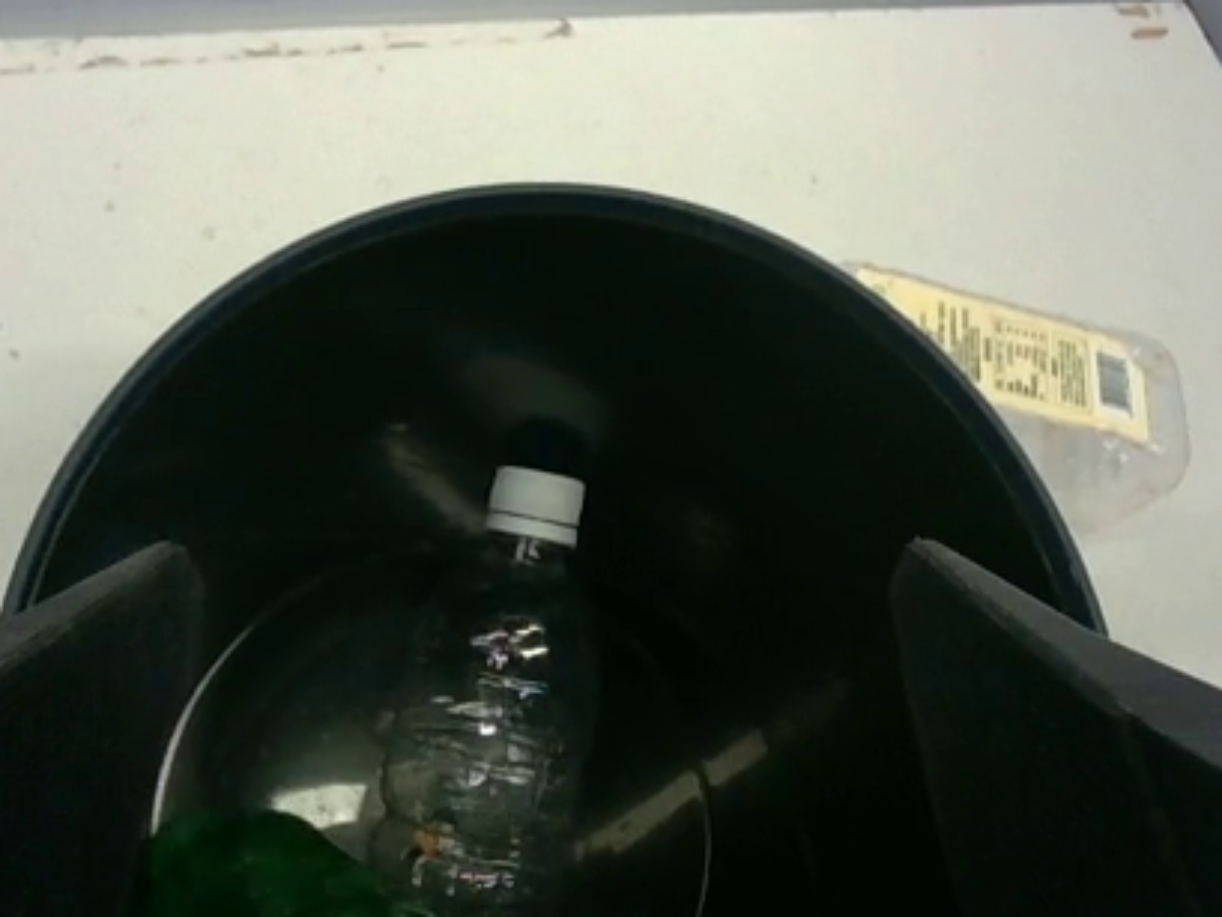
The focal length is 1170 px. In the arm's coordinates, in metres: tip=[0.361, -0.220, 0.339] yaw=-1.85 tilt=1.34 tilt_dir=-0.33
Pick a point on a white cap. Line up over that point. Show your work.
White cap: pixel (533, 503)
Where the gripper would land: (376, 879)
Gap right in the image ≈ 0.037 m
Gap up in the image ≈ 0.110 m
Image right, in the arm's axes = (cos(yaw), sin(yaw)) = (cos(-1.85), sin(-1.85)) = (-0.276, -0.961)
Image up, in the arm's axes = (-sin(yaw), cos(yaw)) = (0.961, -0.276)
Move = gap right × image right + gap up × image up = 0.037 × (-0.276, -0.961) + 0.110 × (0.961, -0.276) = (0.095, -0.066) m
Goal = tip + move = (0.361, -0.220) + (0.095, -0.066) = (0.456, -0.286) m
Distance to move = √(0.095² + (-0.066)²) = 0.116 m
Lined up before the move (within 0.02 m)? 0.116 ≥ 0.02, so no
